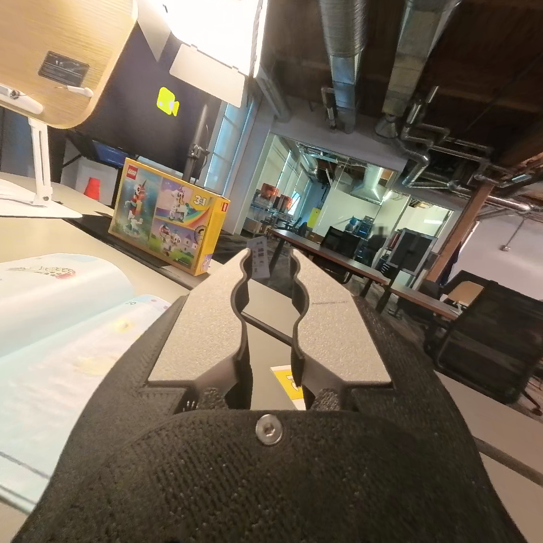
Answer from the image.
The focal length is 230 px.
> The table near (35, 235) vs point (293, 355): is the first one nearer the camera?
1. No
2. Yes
1.
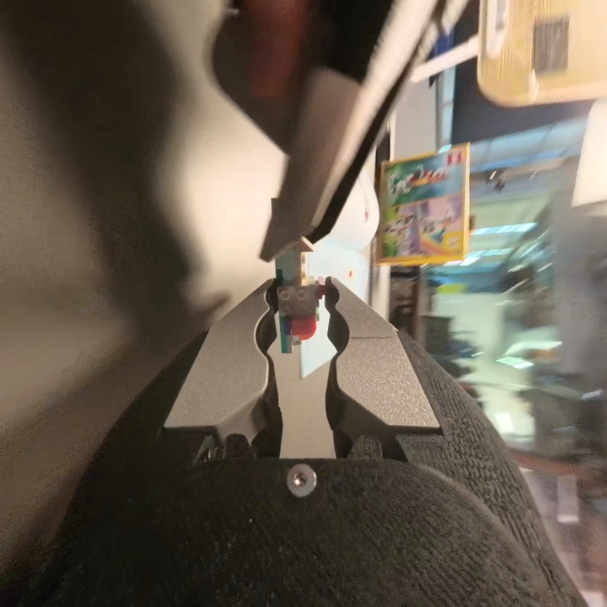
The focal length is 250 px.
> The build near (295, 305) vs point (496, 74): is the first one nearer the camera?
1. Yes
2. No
1.
